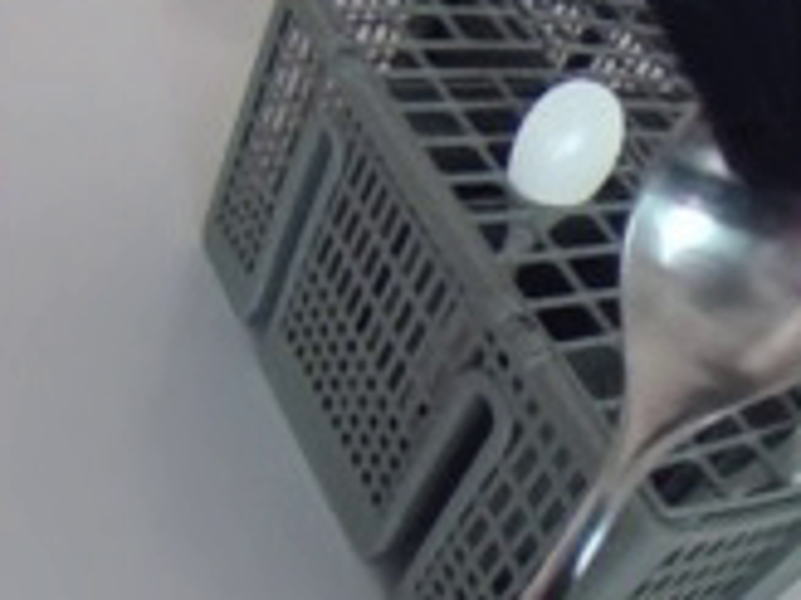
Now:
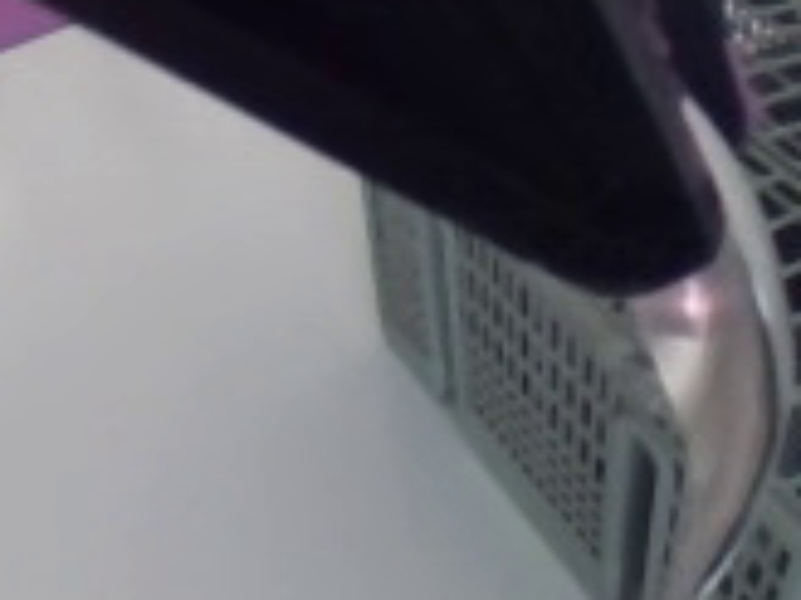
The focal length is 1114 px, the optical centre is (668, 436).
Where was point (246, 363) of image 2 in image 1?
[65, 228]
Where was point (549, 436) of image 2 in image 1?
[370, 376]
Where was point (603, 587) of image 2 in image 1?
[373, 537]
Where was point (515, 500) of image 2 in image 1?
[299, 435]
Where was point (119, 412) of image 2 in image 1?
out of view
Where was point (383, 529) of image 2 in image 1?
[167, 427]
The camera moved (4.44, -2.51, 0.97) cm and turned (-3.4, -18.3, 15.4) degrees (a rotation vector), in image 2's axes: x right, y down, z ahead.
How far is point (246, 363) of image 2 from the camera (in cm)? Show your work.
Same point in image 1: (65, 228)
Lens distortion: too large to triangulate
Estimated depth ≈ 38.6 cm
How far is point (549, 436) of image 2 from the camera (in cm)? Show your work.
Same point in image 1: (370, 376)
Lens distortion: small
With the camera's turn undone = (370, 376) rotated by (3.4, 18.3, -15.4) degrees = (714, 345)
Parallax in x = 714 - 549 = 165 px
Pixels from centre = 714 - 668 = 46 px
Depth = (focal length × move right - pixels from centre × move ahead) / parallax = (1114 × 4.44 - 46 × 0.97) / 165 = (4946.16 - 44.62) / 165 = 4901.54 / 165 = 29.7 cm
